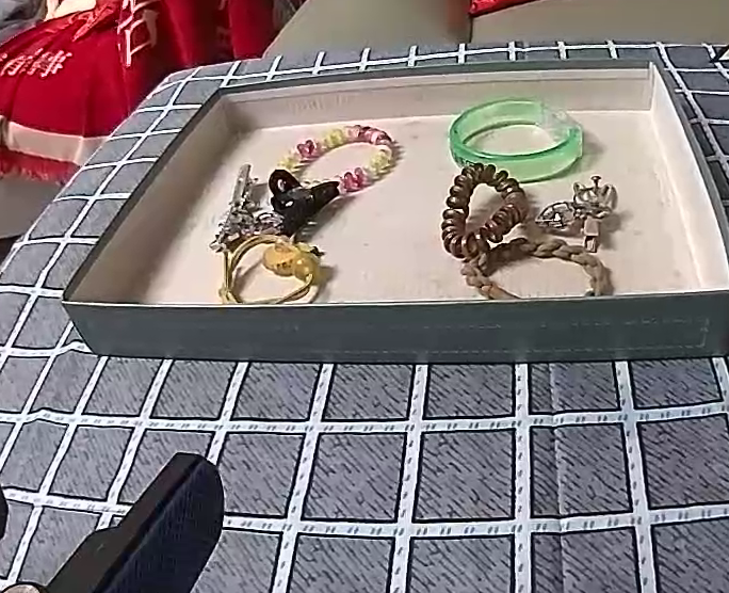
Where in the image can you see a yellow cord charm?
(268, 271)

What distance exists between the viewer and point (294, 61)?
0.528m

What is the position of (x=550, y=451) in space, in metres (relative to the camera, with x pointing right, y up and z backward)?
(0.063, -0.055, -0.218)

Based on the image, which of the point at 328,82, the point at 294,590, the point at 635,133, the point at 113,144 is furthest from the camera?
the point at 113,144

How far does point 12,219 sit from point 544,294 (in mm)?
1242

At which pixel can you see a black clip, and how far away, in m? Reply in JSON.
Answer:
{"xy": [300, 195], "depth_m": 0.332}

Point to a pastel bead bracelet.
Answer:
(349, 153)

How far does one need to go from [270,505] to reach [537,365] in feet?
0.376

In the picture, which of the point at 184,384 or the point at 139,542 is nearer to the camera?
the point at 139,542

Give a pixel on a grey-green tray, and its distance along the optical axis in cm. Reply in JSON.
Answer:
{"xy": [406, 332], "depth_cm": 24.8}

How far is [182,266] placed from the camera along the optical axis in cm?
33.8

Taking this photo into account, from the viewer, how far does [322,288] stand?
30.2 centimetres

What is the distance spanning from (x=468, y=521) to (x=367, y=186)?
203mm

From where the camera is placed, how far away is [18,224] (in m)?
1.235

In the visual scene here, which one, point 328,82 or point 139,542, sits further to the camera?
point 328,82

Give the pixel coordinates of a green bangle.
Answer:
[514,141]

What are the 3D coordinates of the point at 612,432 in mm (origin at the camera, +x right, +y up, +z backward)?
(86, -49, -218)

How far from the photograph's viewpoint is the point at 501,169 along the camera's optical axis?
32.8 cm

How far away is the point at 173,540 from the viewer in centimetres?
9.0

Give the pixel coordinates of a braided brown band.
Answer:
(545,271)

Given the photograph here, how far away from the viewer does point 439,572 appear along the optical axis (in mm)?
195

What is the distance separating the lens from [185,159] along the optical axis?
39.2 cm

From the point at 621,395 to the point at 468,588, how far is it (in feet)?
0.306
